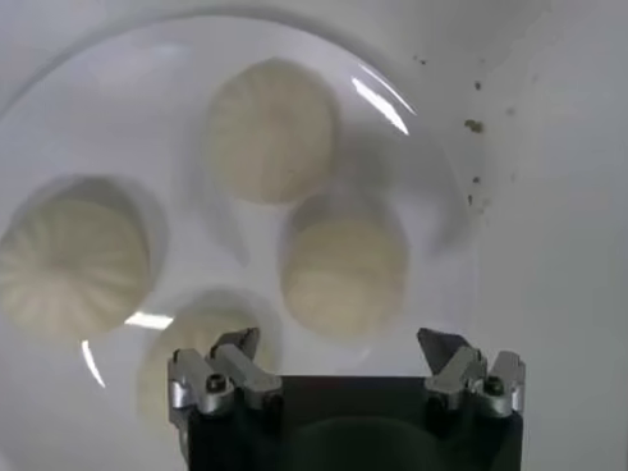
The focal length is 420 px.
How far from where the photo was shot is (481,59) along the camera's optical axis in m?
0.297

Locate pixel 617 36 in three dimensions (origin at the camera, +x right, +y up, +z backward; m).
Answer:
(0.231, 0.151, -0.313)

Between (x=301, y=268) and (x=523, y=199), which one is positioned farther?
(x=523, y=199)

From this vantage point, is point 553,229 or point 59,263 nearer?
point 59,263

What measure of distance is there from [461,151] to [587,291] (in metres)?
0.148

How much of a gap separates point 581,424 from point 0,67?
0.470 m

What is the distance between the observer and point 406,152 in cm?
27.4

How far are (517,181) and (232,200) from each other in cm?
20.5

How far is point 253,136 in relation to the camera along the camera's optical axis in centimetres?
26.5

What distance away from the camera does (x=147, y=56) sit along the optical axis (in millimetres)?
244

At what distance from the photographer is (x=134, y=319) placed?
0.861ft

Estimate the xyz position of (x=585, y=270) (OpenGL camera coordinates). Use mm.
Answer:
(207, -27, -314)

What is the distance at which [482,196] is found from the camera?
0.983 ft

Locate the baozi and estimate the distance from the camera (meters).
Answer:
(342, 264), 0.280 meters

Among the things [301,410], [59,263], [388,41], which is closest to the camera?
[301,410]

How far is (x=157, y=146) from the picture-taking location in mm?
258

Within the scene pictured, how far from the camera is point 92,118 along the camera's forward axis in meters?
0.246

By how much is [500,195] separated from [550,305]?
92 millimetres
